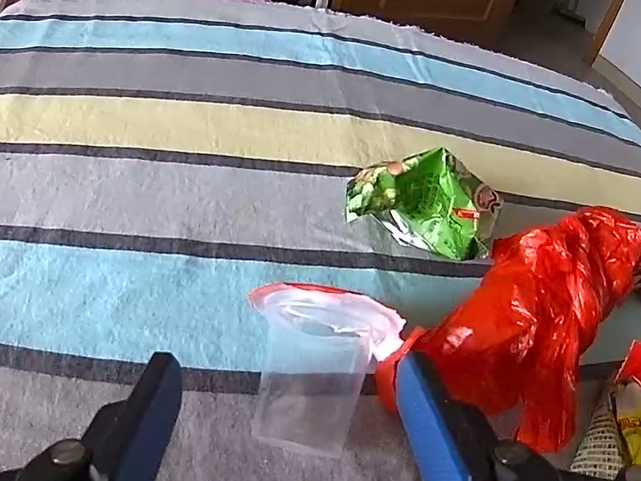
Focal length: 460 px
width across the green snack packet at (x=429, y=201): 2.2 inches
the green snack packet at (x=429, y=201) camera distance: 6.6 inches
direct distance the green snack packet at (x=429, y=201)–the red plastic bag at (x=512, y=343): 2.5 inches
